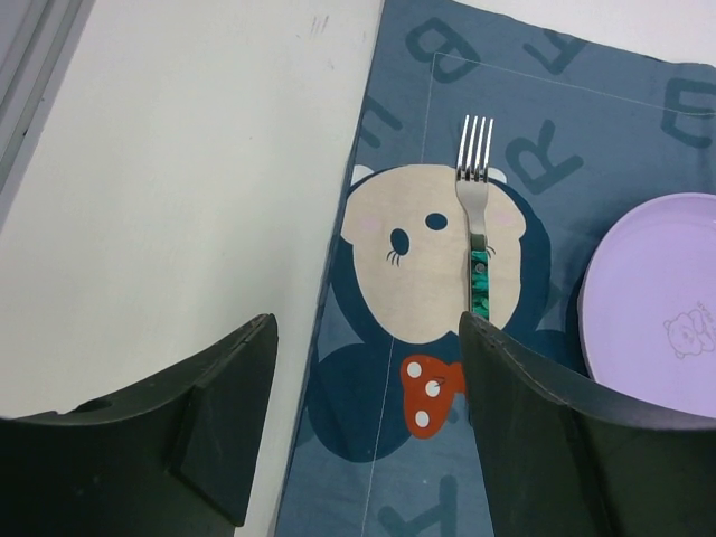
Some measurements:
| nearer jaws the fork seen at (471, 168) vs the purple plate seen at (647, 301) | fork |
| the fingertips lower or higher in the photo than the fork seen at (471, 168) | lower |
